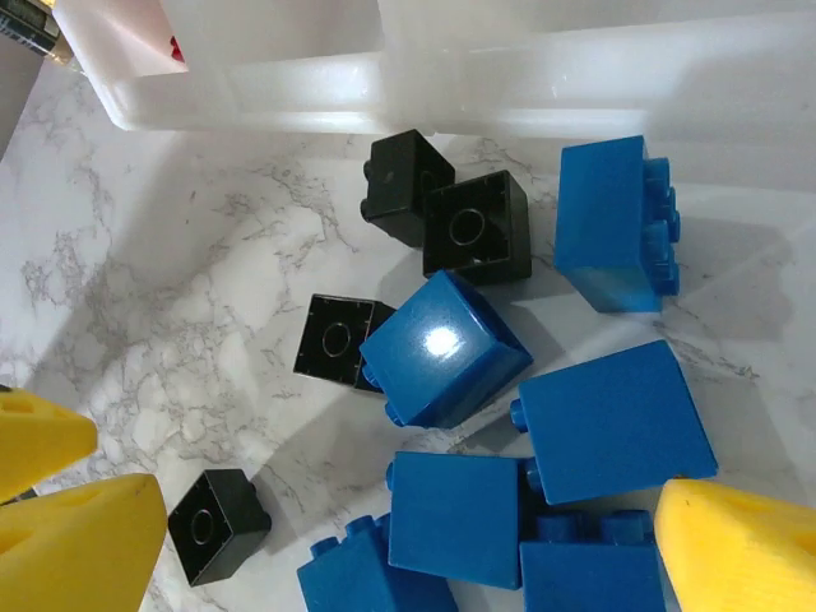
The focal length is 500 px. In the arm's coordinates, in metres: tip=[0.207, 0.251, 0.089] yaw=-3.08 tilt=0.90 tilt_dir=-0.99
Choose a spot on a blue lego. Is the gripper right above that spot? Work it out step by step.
Blue lego: pixel (613, 423)
Going straight down, the gripper lands at: (503, 496)
Gap right in the image: about 0.029 m
Gap up in the image: about 0.017 m
Image right, in the arm's axes = (cos(yaw), sin(yaw)) = (cos(-3.08), sin(-3.08)) = (-0.998, -0.062)
Image up, in the arm's axes = (-sin(yaw), cos(yaw)) = (0.062, -0.998)
Move = gap right * image right + gap up * image up = 0.029 * (-0.998, -0.062) + 0.017 * (0.062, -0.998) = (-0.028, -0.019) m
New position = tip + move = (0.207, 0.251) + (-0.028, -0.019) = (0.179, 0.232) m
Distance to move = sqrt((-0.028)^2 + (-0.019)^2) = 0.034 m
Lined up (within 0.02 m)? 0.034 >= 0.02, so no
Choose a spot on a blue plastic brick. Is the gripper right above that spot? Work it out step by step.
Blue plastic brick: pixel (619, 219)
Going straight down, the gripper lands at: (503, 496)
Gap right in the image: about 0.039 m
Gap up in the image: about 0.061 m
Image right, in the arm's axes = (cos(yaw), sin(yaw)) = (cos(-3.08), sin(-3.08)) = (-0.998, -0.062)
Image up, in the arm's axes = (-sin(yaw), cos(yaw)) = (0.062, -0.998)
Move = gap right * image right + gap up * image up = 0.039 * (-0.998, -0.062) + 0.061 * (0.062, -0.998) = (-0.035, -0.063) m
New position = tip + move = (0.207, 0.251) + (-0.035, -0.063) = (0.172, 0.188) m
Distance to move = sqrt((-0.035)^2 + (-0.063)^2) = 0.072 m
Lined up (within 0.02 m)? 0.072 >= 0.02, so no
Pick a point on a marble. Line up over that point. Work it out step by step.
Marble: pixel (166, 255)
Going straight down, the gripper lands at: (503, 496)
Gap right in the image: about -0.217 m
Gap up in the image: about 0.131 m
Image right, in the arm's axes = (cos(yaw), sin(yaw)) = (cos(-3.08), sin(-3.08)) = (-0.998, -0.062)
Image up, in the arm's axes = (-sin(yaw), cos(yaw)) = (0.062, -0.998)
Move = gap right * image right + gap up * image up = -0.217 * (-0.998, -0.062) + 0.131 * (0.062, -0.998) = (0.225, -0.117) m
New position = tip + move = (0.207, 0.251) + (0.225, -0.117) = (0.432, 0.134) m
Distance to move = sqrt(0.225^2 + (-0.117)^2) = 0.254 m
Lined up to begin with (within 0.02 m)? 0.254 >= 0.02, so no
